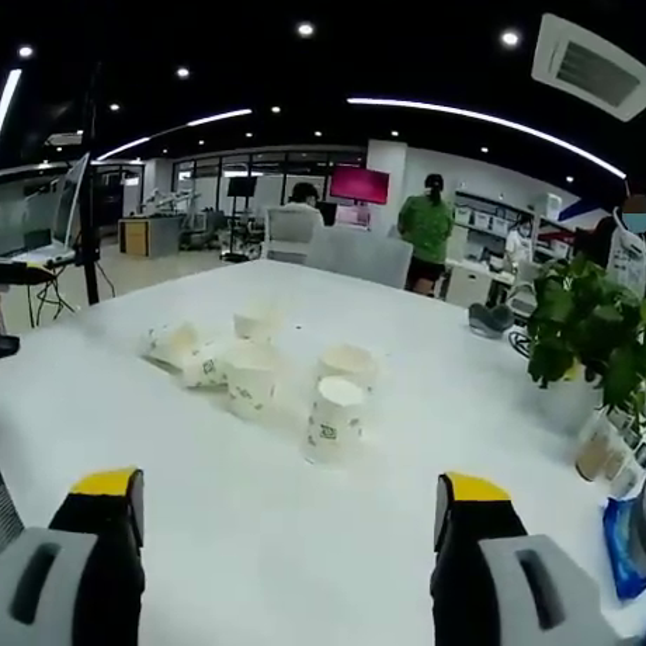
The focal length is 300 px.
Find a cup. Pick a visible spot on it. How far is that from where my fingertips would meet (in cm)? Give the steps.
Where the fingertips would meet: pixel (312, 455), depth ≈ 12.8 cm
Cup: pixel (334, 422), depth ≈ 28.4 cm
Ahead = object depth - fingertip depth = 28.4 - 12.8 = 15.6 cm
Right of the fingertips ≈ 3.6 cm
Down from the fingertips ≈ 3.2 cm
Distance = sqrt(ahead^2 + right^2 + down^2) = sqrt(15.6^2 + 3.6^2 + 3.2^2) = 16.3 cm
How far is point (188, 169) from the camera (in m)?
5.575
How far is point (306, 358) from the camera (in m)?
0.527
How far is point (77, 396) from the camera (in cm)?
35.1
